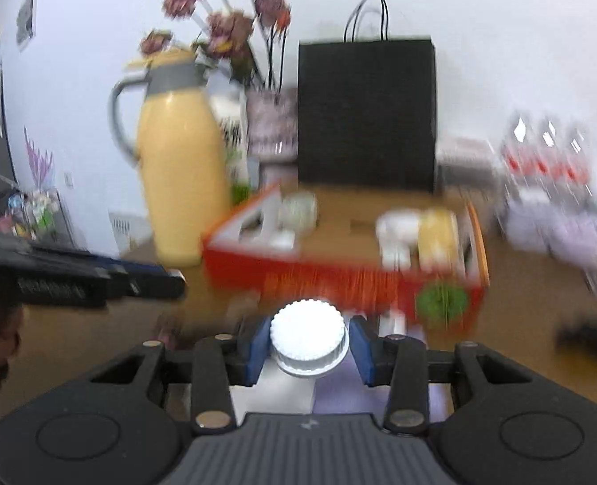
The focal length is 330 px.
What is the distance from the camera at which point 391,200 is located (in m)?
0.492

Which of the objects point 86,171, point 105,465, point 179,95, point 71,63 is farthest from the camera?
point 86,171

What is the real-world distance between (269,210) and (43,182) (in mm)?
1744

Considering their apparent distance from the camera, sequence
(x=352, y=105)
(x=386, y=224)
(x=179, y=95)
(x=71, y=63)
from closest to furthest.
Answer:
(x=179, y=95) → (x=386, y=224) → (x=352, y=105) → (x=71, y=63)

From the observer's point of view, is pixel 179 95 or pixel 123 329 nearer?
pixel 123 329

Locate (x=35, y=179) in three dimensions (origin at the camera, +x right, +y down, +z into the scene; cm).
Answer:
(-162.4, -38.3, 153.1)

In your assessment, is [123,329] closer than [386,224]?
Yes

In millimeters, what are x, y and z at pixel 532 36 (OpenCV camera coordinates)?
(409, -369, 389)

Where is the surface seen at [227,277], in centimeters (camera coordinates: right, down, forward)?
(-8.6, 4.2, 39.3)

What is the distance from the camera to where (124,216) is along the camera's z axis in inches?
45.75

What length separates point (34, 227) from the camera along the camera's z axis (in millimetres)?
1267

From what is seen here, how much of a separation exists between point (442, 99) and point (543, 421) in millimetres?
614

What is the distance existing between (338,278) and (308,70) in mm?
397

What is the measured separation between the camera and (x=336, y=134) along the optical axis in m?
0.559

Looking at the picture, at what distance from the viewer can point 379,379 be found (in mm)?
89

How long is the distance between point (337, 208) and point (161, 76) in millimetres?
340

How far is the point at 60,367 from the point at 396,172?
22.15 inches

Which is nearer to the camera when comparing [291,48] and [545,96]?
[545,96]

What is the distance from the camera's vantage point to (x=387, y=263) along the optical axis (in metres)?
0.424

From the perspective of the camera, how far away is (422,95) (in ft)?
1.484

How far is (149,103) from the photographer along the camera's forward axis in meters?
0.393

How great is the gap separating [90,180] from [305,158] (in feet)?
3.576

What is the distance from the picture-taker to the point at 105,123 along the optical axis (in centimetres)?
100.8
